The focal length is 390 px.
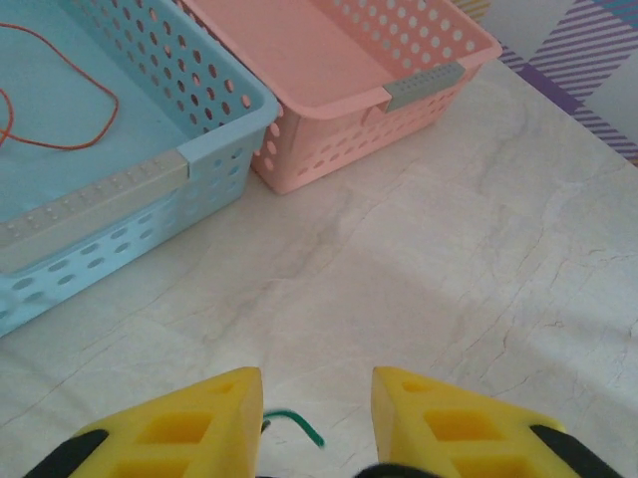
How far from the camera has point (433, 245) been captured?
0.944ft

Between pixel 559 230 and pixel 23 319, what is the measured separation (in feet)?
1.252

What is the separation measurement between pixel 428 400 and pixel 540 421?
0.018 m

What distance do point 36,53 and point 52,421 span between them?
261 mm

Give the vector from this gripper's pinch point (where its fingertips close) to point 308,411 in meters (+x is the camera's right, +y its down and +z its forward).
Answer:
(-0.003, 0.056, 0.114)

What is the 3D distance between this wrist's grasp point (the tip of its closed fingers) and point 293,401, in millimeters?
126

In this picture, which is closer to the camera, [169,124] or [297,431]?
[297,431]

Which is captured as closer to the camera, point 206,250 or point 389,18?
point 206,250

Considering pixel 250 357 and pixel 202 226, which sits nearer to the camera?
pixel 250 357

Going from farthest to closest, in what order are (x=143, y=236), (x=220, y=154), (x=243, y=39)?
1. (x=243, y=39)
2. (x=143, y=236)
3. (x=220, y=154)

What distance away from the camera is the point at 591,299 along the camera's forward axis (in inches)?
11.76

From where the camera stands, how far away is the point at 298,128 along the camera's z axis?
0.695ft

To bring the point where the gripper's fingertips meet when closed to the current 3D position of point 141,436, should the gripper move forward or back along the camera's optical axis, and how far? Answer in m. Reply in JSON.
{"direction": "back", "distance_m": 0.029}

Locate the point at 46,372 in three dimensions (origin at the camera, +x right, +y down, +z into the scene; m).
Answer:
(-0.129, 0.064, 0.187)

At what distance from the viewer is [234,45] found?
218mm

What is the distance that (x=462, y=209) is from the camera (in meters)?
0.315

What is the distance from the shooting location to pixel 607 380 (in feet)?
0.861

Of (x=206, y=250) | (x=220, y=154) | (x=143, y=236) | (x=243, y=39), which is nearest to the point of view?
(x=220, y=154)

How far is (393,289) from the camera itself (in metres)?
0.260

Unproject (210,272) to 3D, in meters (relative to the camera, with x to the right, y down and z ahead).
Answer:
(-0.061, 0.019, 0.234)

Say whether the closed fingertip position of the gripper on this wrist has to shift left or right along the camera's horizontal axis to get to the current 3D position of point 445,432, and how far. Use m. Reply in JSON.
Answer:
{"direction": "right", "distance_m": 0.023}

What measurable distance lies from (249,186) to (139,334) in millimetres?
120

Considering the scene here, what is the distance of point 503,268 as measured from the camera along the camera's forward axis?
11.52 inches

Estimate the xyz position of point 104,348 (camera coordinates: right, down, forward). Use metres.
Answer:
(-0.107, 0.055, 0.199)

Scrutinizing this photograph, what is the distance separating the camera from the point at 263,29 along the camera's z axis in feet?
1.220

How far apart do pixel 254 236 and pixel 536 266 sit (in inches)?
8.60

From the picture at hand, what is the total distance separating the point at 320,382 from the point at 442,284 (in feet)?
0.370
